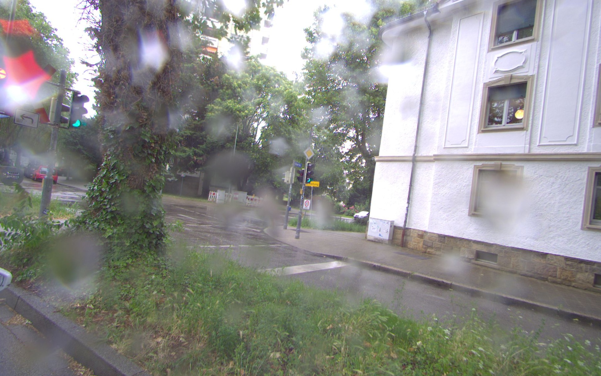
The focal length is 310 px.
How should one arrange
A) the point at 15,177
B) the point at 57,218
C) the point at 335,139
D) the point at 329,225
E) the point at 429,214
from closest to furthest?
the point at 57,218 < the point at 15,177 < the point at 429,214 < the point at 329,225 < the point at 335,139

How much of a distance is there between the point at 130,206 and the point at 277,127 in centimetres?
3193

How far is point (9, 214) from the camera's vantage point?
807 cm

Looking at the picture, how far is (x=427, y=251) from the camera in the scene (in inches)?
487

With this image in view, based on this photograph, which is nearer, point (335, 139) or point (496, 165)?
point (496, 165)

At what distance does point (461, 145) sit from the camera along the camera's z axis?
11.9 metres

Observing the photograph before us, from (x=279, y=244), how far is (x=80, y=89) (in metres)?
7.02

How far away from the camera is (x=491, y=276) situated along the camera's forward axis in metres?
9.23

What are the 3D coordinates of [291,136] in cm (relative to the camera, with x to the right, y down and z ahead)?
(-116, -671, 3571)

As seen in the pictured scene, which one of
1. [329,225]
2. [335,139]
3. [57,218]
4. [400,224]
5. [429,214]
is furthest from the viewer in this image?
[335,139]

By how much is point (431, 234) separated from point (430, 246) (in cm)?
46

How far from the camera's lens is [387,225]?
45.2 ft

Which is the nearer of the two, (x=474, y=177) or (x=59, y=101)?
(x=59, y=101)

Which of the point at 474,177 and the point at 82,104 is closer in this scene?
the point at 82,104

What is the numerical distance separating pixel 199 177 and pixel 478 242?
42212 mm

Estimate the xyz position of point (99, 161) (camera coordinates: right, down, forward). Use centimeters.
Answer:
(-2480, -406, 3780)

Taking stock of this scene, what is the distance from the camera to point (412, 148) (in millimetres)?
13728

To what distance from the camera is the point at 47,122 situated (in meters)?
6.72

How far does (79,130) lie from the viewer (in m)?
7.01

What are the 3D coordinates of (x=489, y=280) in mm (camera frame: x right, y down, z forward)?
(5221, 2240, 8580)

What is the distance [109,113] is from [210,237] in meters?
27.9

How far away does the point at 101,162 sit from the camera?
37.7 m

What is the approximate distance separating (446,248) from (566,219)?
3734 mm
